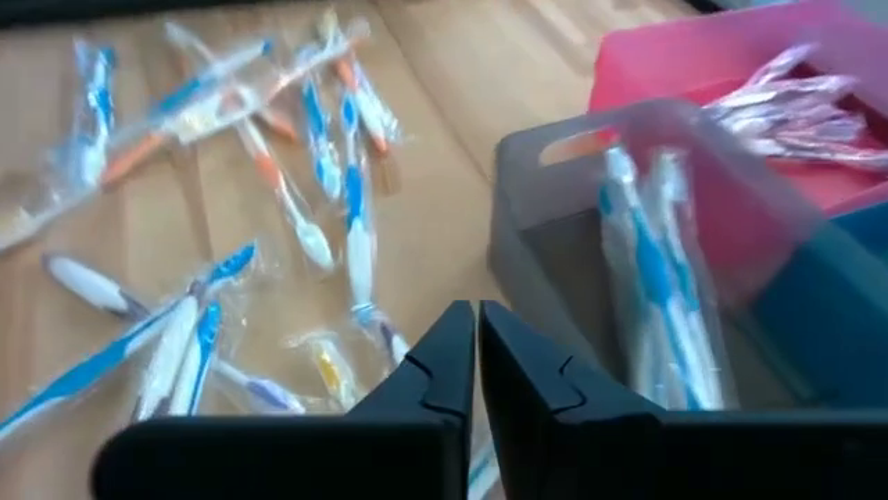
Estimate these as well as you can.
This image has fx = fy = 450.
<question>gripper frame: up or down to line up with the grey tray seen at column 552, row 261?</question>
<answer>Down</answer>
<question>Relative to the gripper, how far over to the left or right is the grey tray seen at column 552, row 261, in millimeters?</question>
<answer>Right: 58 millimeters</answer>
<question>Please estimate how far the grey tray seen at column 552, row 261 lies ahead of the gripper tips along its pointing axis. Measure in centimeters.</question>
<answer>16.6 centimeters</answer>
